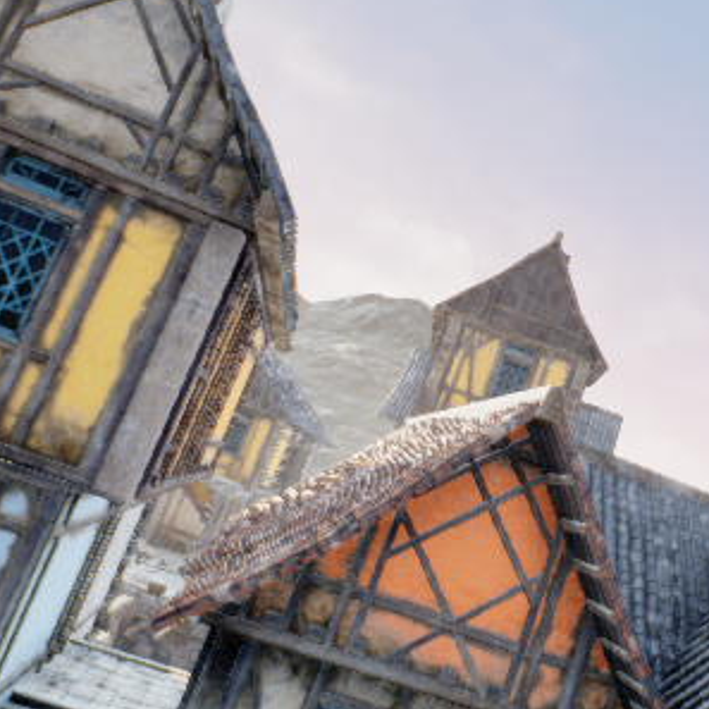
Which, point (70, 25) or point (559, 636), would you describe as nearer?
point (559, 636)

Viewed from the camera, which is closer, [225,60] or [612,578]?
[612,578]

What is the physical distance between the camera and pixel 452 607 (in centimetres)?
732

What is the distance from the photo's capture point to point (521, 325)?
2067cm

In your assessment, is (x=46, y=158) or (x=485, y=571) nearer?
(x=485, y=571)

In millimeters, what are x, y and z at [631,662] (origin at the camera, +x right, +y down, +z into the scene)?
(2619, 2899, 6791)

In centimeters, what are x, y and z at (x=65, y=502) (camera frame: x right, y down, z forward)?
(-274, 147, 801)

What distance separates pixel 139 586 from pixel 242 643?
15.4m

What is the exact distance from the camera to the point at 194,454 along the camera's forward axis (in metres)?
11.5

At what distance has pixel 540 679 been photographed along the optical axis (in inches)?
287

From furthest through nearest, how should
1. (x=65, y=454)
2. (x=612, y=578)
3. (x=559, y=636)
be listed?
(x=65, y=454) → (x=559, y=636) → (x=612, y=578)

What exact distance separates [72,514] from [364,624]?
11.0ft

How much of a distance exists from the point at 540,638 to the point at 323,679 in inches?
86.0

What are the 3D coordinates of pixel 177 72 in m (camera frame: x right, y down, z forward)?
(-1.78, -2.97, 8.55)

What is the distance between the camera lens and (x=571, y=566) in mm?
7441

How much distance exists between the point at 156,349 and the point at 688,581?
692 centimetres

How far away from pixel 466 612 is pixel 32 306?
5250 mm

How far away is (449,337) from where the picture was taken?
814 inches

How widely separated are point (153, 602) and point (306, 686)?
14.8 metres

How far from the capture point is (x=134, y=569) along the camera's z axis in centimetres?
2450

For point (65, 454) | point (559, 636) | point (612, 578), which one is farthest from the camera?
point (65, 454)

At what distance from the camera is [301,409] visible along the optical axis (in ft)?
118

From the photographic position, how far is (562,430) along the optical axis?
6813mm
